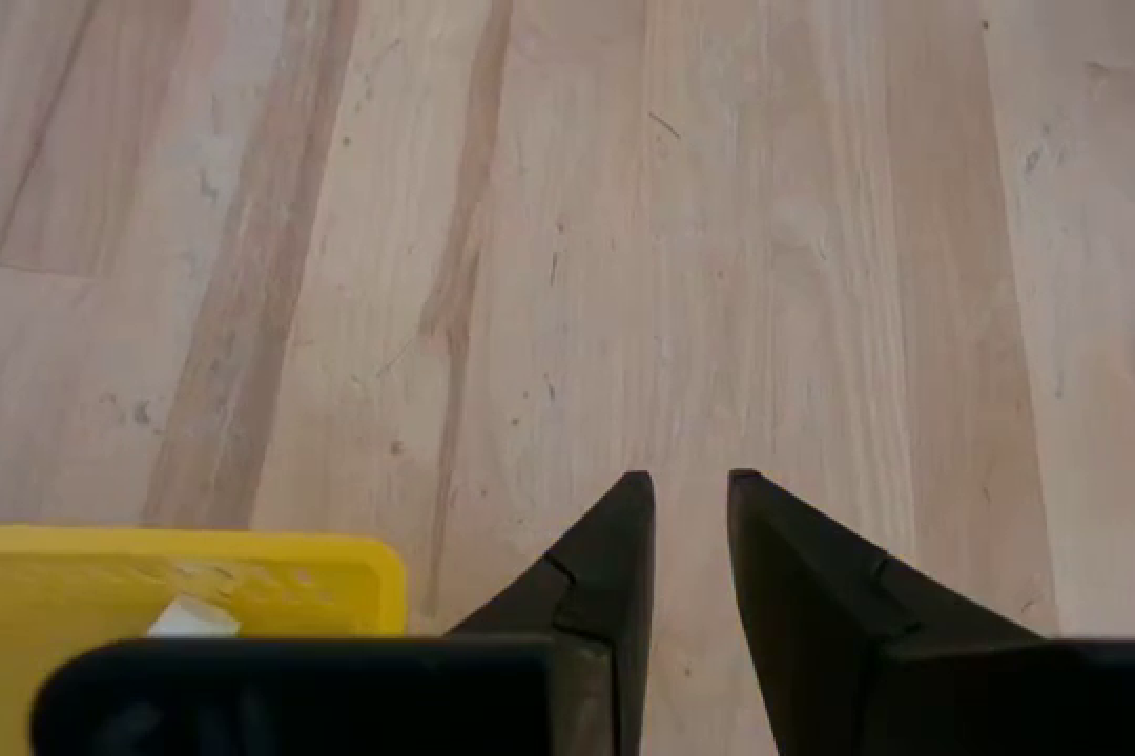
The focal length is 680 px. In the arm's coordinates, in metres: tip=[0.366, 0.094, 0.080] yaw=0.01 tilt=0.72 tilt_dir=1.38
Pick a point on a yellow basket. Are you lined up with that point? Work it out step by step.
Yellow basket: at (55, 589)
Spot straight below the gripper: (608, 549)
Offset right in the picture ≈ -0.115 m
Offset up in the picture ≈ -0.013 m
Picture right, in the arm's axes = (cos(yaw), sin(yaw)) = (cos(0.01), sin(0.01)) = (1.000, 0.010)
Picture up, in the arm's axes = (-sin(yaw), cos(yaw)) = (-0.010, 1.000)
Move = offset right * picture right + offset up * picture up = -0.115 * (1.000, 0.010) + (-0.013) * (-0.010, 1.000) = (-0.115, -0.014) m
Goal = tip + move = (0.366, 0.094) + (-0.115, -0.014) = (0.251, 0.080) m
Distance to move = sqrt((-0.115)^2 + (-0.014)^2) = 0.116 m
Lined up (within 0.02 m)? 0.116 >= 0.02, so no
